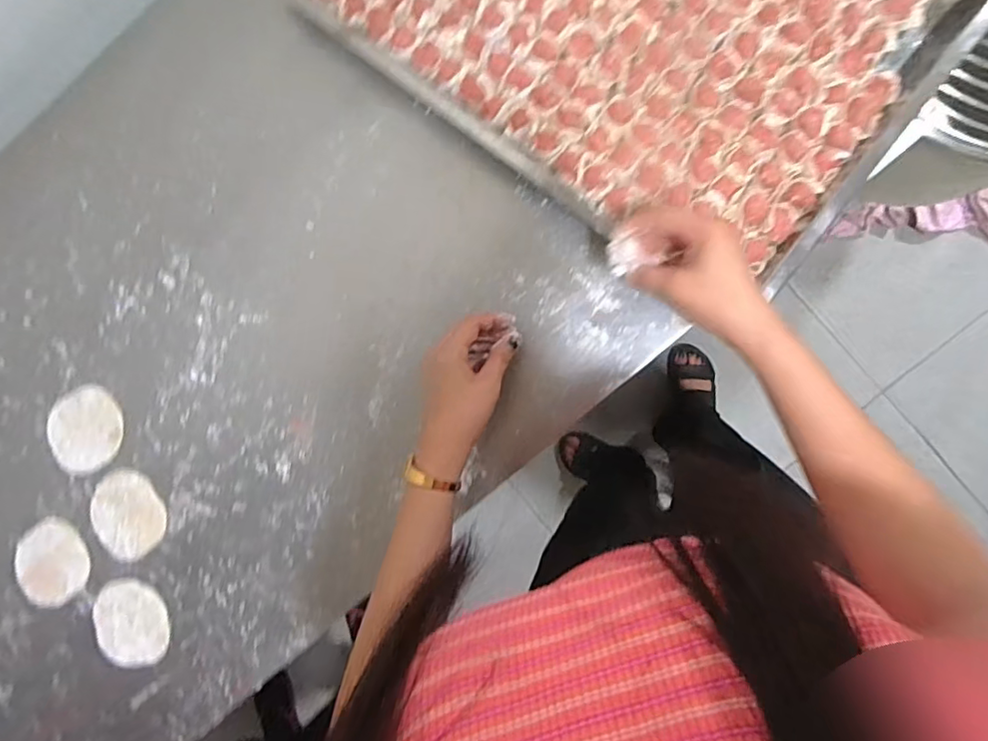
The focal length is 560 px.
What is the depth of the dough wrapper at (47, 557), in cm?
60.0
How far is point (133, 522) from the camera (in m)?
0.58
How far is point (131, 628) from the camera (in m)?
0.58
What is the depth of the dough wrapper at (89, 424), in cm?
58.5
